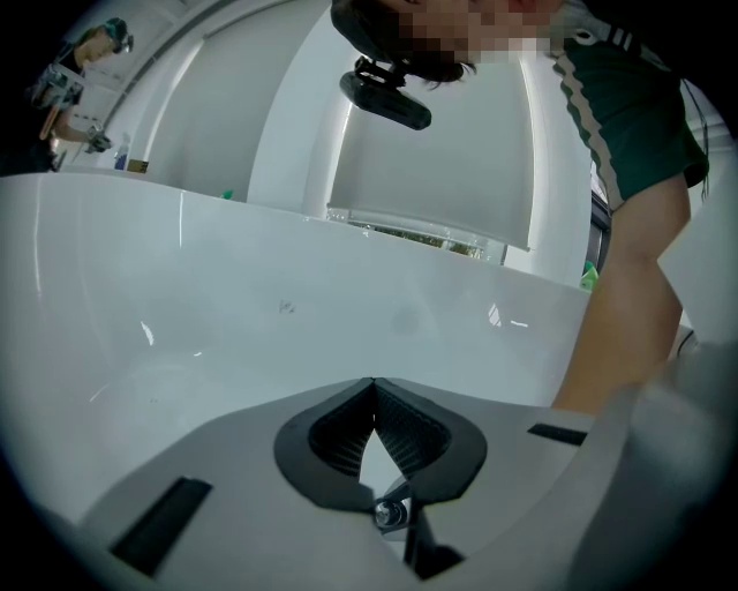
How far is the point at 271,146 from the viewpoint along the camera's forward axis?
354 mm

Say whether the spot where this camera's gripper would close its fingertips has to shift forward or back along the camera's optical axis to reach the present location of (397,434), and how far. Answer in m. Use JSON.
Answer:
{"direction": "back", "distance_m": 0.030}

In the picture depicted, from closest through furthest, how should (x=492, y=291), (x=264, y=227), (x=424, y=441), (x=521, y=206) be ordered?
(x=424, y=441), (x=492, y=291), (x=264, y=227), (x=521, y=206)

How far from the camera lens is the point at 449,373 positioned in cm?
32.4

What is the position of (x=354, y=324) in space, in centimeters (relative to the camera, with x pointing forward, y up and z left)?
(35.0, -5.8, 3.2)

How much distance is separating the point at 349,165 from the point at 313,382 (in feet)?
2.139

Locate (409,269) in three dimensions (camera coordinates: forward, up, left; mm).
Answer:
(326, 52, -76)

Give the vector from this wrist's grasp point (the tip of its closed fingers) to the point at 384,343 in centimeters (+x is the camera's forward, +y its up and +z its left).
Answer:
(23.3, -4.1, -2.1)

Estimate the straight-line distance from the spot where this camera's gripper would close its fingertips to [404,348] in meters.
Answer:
0.240

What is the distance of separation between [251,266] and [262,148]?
345mm

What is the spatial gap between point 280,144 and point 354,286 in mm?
449

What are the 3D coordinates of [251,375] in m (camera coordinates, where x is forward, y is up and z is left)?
(0.373, -0.203, 0.303)

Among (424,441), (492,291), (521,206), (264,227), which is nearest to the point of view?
(424,441)

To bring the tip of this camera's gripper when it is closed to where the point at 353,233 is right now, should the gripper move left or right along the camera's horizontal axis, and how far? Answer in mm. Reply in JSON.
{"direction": "left", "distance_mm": 42}

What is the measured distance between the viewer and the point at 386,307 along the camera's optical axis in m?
0.338

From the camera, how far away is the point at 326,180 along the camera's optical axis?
19.40 inches

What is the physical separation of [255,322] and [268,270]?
133 millimetres

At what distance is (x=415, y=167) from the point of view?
0.486 meters

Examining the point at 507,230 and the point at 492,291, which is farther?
the point at 507,230

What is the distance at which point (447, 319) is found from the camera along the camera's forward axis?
1.047 ft

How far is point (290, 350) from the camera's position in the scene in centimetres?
37.1

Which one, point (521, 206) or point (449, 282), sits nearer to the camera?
point (449, 282)

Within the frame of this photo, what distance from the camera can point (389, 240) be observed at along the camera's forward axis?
0.329 metres

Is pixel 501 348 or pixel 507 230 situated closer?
pixel 501 348

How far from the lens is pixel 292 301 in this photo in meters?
0.366

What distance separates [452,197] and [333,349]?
580mm

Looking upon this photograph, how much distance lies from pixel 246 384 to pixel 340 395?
1.455 ft
